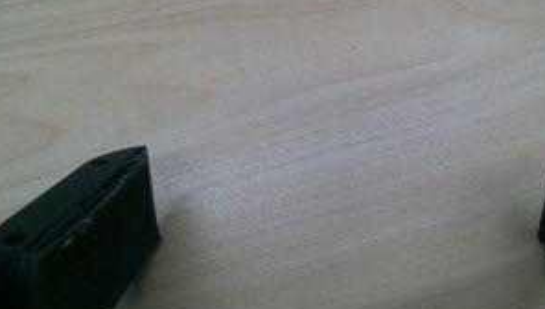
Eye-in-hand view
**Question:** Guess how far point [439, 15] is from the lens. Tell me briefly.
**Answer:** About 13.0 centimetres from the camera.

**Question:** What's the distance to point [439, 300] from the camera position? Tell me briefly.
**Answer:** Depth: 9.4 centimetres.

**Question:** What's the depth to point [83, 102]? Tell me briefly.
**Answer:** That's 12.7 centimetres.

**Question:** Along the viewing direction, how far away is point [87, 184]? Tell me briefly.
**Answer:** Estimated at 7.5 centimetres.

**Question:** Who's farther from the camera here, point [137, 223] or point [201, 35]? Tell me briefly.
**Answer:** Point [201, 35] is farther.

